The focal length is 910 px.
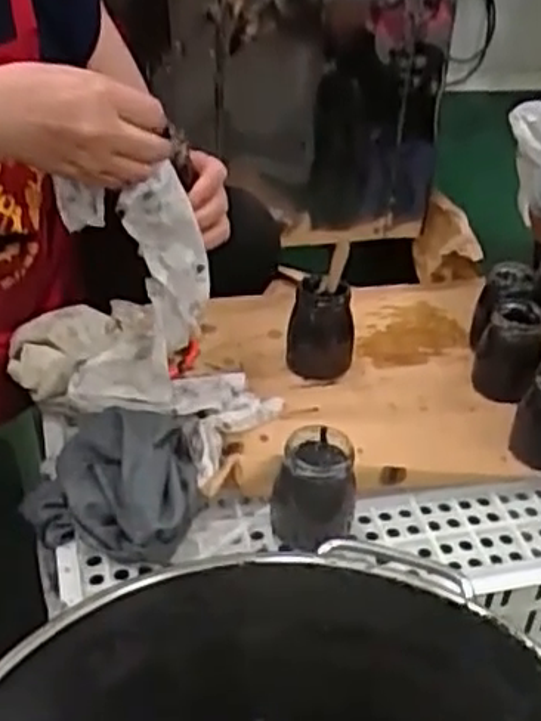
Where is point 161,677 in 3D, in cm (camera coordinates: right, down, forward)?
(-7.7, 22.5, 63.6)

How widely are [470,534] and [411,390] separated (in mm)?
189

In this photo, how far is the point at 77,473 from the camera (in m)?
0.746

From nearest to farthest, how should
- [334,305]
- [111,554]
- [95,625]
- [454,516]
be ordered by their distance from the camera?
1. [95,625]
2. [111,554]
3. [454,516]
4. [334,305]

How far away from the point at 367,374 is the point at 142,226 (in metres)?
0.310

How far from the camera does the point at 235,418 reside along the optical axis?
827mm

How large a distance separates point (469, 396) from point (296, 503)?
0.257 meters

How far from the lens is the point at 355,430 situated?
83.9 cm

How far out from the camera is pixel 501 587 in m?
0.719

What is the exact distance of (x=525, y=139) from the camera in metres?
1.611

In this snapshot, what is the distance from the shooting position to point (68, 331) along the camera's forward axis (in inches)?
34.47

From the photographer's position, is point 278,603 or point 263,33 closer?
point 278,603

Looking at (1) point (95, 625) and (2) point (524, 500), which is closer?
(1) point (95, 625)

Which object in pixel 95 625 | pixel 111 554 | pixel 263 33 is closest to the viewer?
pixel 95 625

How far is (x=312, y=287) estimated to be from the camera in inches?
35.81

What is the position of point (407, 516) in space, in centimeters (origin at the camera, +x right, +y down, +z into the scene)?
(11.8, 13.5, 77.6)

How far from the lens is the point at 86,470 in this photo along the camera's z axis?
748 mm

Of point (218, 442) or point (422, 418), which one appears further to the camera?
point (422, 418)

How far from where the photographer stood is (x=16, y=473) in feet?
3.606

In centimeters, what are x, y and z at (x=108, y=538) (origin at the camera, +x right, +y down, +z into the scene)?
(-12.6, 14.0, 71.5)

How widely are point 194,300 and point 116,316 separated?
0.155m

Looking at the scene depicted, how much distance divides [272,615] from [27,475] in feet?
1.810

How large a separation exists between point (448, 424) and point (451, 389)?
53 mm
